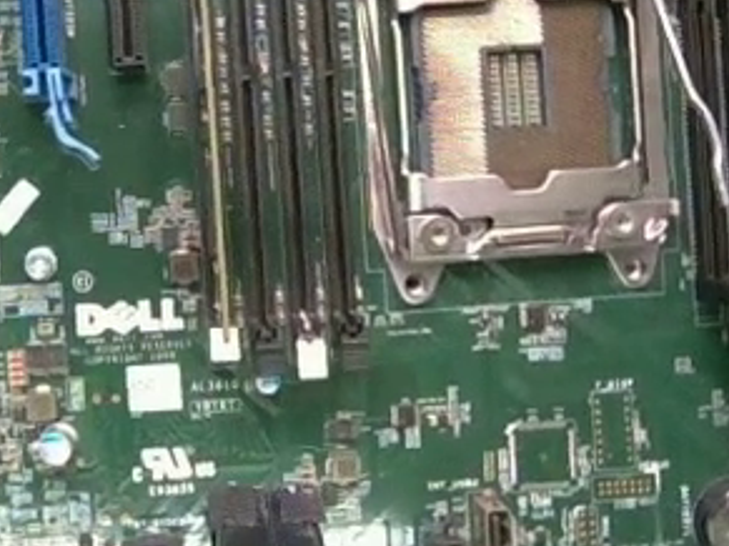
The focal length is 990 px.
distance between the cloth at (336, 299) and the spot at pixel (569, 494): Cloth not found
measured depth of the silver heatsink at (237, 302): Not in the image
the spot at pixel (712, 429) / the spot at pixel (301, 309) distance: 11 centimetres
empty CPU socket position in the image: (524, 86)
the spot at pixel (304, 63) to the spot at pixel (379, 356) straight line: 8 centimetres
